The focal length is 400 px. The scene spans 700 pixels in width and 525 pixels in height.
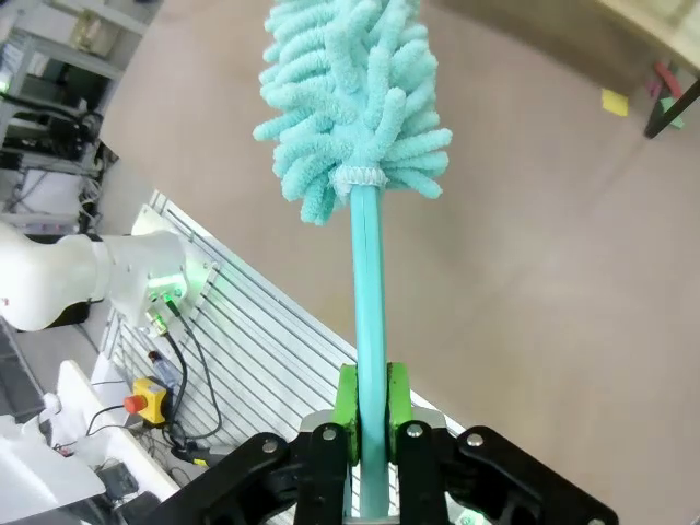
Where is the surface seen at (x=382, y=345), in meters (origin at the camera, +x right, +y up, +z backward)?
(0.011, -0.023, -0.121)

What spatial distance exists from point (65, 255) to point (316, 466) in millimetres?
557

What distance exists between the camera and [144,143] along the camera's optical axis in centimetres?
57.5

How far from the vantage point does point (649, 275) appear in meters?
0.338

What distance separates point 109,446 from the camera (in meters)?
0.713

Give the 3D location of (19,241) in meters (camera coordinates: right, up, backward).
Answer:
(-0.447, 0.041, -0.400)

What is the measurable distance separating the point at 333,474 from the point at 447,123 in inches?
15.94

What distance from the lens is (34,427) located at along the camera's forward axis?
0.683m

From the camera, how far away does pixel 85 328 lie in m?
1.976

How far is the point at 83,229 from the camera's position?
192.5 centimetres

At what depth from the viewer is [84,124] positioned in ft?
5.292

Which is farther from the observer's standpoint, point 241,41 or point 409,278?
point 241,41

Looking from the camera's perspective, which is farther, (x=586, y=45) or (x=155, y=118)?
(x=155, y=118)

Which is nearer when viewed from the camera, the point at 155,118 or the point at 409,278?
the point at 409,278

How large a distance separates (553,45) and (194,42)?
532mm

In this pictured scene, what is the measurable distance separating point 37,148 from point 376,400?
2.311 meters

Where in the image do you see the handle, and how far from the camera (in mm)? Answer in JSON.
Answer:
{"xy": [370, 306], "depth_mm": 120}

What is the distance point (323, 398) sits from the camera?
63.3 cm
